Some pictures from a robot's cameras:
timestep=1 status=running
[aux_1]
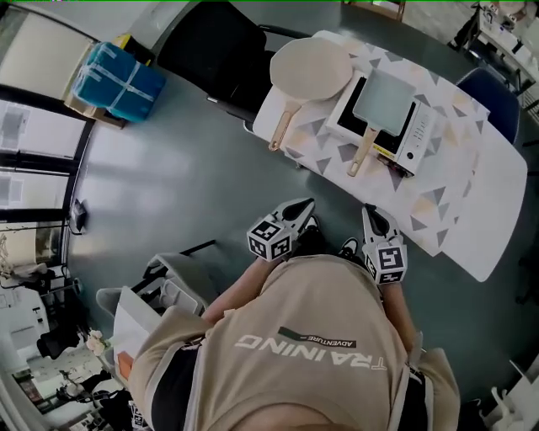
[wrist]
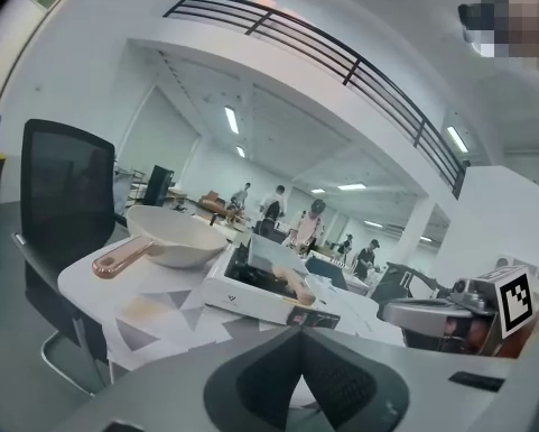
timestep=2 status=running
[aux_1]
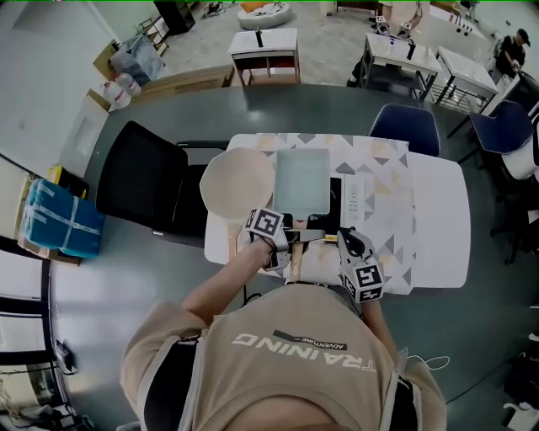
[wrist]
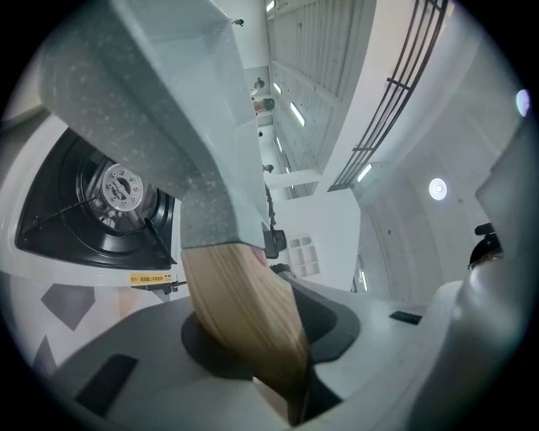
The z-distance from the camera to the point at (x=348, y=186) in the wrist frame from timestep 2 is 12 feet.
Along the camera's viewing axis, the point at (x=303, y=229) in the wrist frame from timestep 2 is 11 feet out.
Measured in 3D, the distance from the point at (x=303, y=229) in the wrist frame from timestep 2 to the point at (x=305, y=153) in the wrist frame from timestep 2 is 8 feet.
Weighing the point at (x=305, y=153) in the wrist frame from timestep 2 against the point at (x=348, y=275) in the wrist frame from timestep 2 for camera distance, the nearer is the point at (x=348, y=275) in the wrist frame from timestep 2.
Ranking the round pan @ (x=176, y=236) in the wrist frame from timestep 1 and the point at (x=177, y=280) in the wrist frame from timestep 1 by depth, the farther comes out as the round pan @ (x=176, y=236) in the wrist frame from timestep 1.
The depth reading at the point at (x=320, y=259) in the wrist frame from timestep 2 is 10 feet.
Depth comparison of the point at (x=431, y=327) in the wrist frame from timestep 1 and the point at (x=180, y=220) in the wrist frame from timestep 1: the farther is the point at (x=180, y=220) in the wrist frame from timestep 1.
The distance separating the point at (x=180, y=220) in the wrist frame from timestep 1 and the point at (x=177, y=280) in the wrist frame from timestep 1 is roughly 1 foot.
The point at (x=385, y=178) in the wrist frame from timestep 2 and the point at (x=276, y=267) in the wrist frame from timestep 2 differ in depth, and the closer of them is the point at (x=276, y=267) in the wrist frame from timestep 2.
